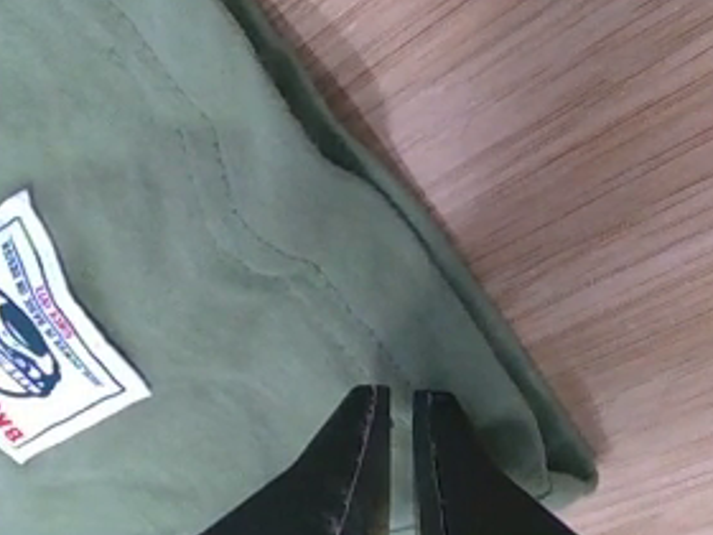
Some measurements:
In the real scene, the spot at (x=678, y=332) and the spot at (x=82, y=179) are separated by 94 millimeters, point to point.
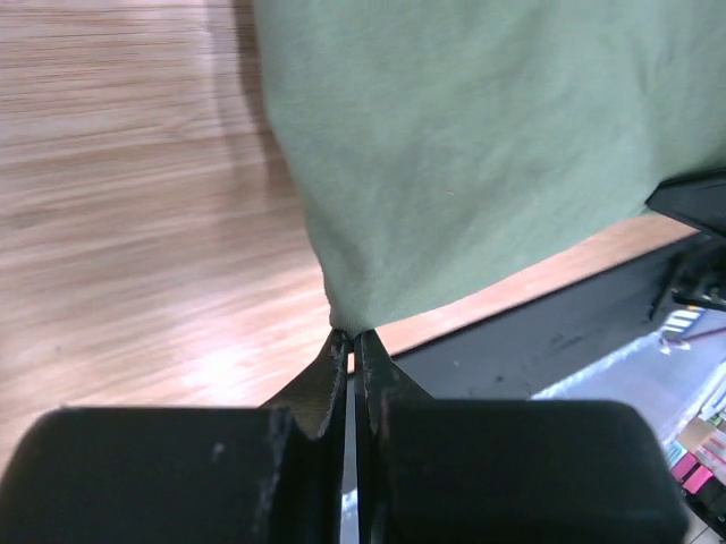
In the real scene, the spot at (x=682, y=164) and the spot at (x=227, y=132) are separated by 218 millimeters, point to point.
